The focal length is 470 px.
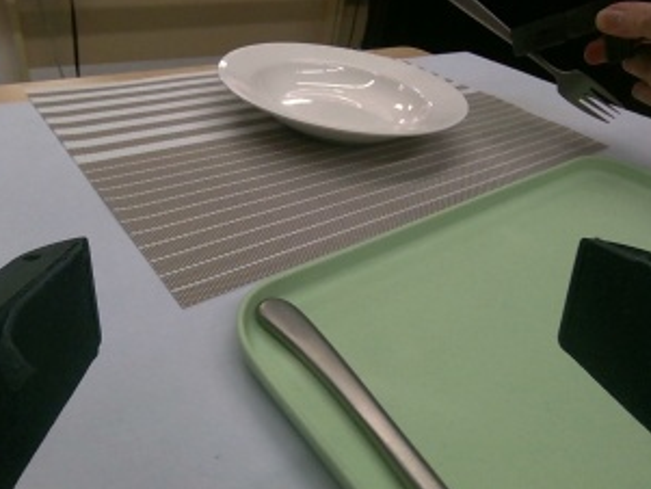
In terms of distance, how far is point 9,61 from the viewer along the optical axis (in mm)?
1393

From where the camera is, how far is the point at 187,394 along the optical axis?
18.0 cm

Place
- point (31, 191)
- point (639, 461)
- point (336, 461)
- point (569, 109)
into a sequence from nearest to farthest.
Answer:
point (336, 461) → point (639, 461) → point (31, 191) → point (569, 109)

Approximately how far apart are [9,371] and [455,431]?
168 millimetres

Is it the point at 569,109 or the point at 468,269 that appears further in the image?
the point at 569,109

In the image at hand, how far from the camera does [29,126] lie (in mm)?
328

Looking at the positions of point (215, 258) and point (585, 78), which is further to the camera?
point (585, 78)

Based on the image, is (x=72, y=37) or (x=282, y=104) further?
(x=72, y=37)

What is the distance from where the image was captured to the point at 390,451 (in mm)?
169

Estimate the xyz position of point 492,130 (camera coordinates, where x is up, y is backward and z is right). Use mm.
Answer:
(110, -471, 159)

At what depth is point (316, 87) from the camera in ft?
1.506

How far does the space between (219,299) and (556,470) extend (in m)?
0.155

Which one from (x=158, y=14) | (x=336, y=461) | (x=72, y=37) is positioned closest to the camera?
(x=336, y=461)

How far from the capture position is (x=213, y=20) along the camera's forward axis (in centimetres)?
162.7

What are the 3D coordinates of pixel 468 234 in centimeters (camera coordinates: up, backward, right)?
(0.6, -30.4, 8.8)

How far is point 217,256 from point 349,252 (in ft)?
0.233

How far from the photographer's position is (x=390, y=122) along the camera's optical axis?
422 mm

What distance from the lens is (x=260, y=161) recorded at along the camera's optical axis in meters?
0.344

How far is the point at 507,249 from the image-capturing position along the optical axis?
0.982ft

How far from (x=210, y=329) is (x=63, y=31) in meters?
1.493

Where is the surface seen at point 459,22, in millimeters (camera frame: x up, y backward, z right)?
(635, -1386, 380)

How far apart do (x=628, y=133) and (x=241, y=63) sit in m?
0.410

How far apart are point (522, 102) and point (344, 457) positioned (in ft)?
1.664
